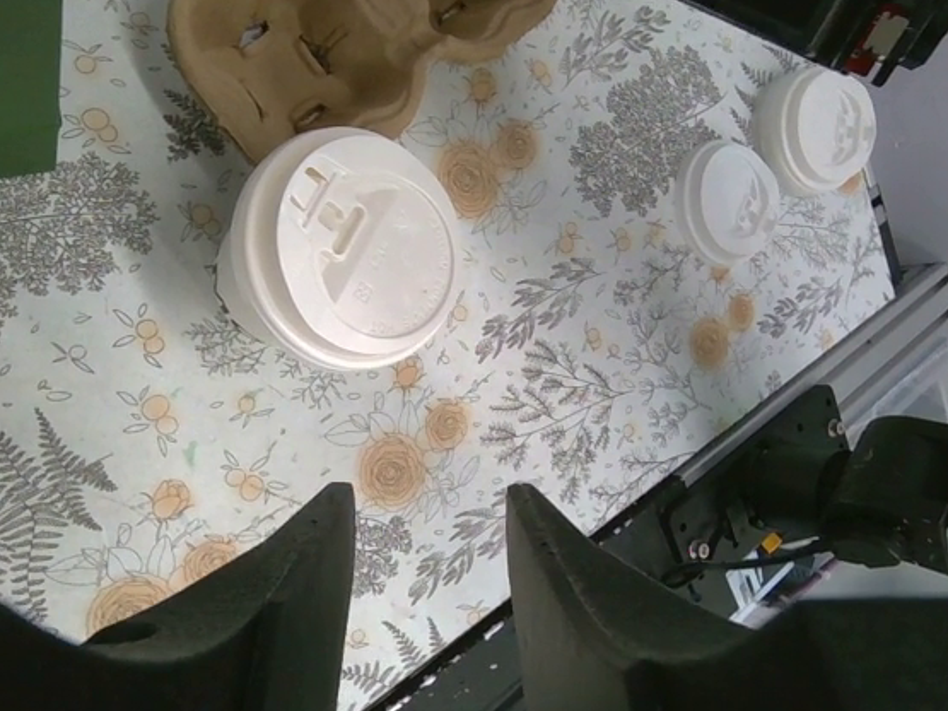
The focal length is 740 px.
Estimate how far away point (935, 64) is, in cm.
60.3
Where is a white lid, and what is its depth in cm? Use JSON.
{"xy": [730, 197], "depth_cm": 51.0}
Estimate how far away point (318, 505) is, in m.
0.126
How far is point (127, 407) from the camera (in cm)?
33.9
